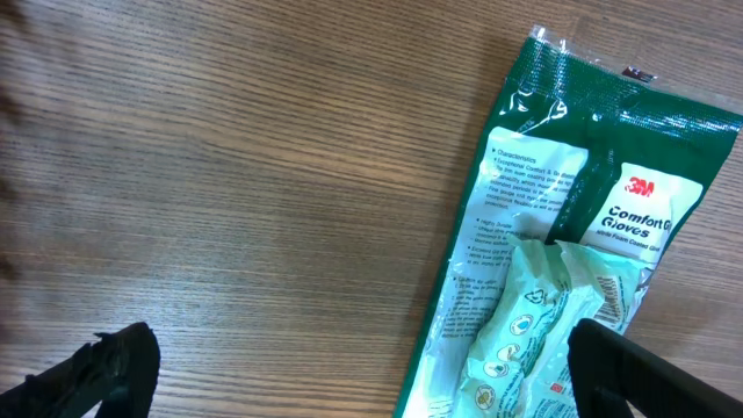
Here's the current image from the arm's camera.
Break down the path from the hand to the package located at (601, 152) into its three gripper-frame parts. -> right by 11.4 centimetres; up by 1.6 centimetres; forward by 10.8 centimetres
quick check: the barcode left or right of the tool tip -> right
Along the approach direction, how far must the gripper still advance to reach the barcode? -> approximately 7.3 centimetres
